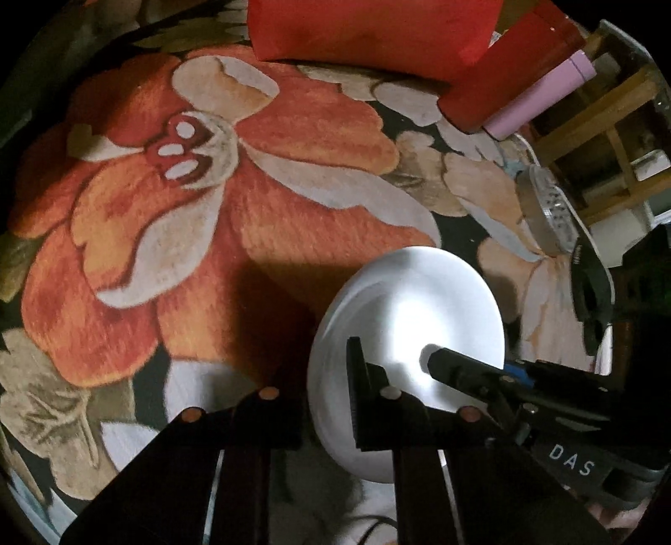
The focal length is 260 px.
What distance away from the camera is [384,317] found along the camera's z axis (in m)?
0.135

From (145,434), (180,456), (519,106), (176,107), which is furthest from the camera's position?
(519,106)

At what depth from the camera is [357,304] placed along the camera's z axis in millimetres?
121

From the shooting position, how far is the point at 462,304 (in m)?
0.126

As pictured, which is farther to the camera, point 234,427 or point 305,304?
point 305,304

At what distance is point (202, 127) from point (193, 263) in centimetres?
10.2

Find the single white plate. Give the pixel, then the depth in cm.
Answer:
(419, 311), 13.5 cm

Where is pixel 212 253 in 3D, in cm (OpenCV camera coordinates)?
(-6.7, -1.5, 13.1)

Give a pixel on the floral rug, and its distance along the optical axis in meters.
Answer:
(209, 209), 0.134 meters

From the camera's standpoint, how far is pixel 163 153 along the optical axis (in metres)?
0.129

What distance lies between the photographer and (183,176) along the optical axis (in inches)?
5.19

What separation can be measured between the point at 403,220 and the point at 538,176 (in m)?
0.266

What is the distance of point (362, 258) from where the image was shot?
0.163 m

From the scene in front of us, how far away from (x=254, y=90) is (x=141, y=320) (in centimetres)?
19.1

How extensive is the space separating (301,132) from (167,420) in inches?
8.18

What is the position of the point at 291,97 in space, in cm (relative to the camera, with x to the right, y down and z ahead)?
(-3.5, -15.3, 17.4)

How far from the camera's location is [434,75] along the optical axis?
0.221m

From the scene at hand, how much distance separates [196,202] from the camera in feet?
0.434
